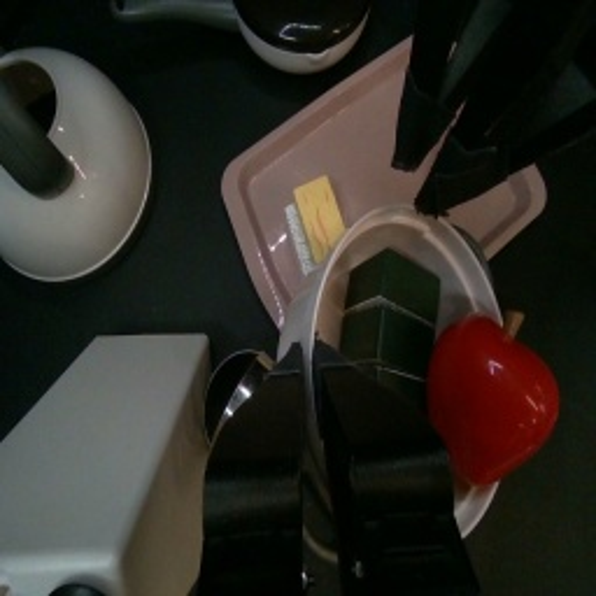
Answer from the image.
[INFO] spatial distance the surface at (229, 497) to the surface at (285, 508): 1.1 centimetres.
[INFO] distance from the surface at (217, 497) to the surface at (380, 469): 3.2 centimetres.
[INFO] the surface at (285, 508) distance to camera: 7.0 centimetres.
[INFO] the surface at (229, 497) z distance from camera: 7.0 centimetres.
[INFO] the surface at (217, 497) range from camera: 7.0 centimetres.
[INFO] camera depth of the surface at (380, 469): 7.1 centimetres.
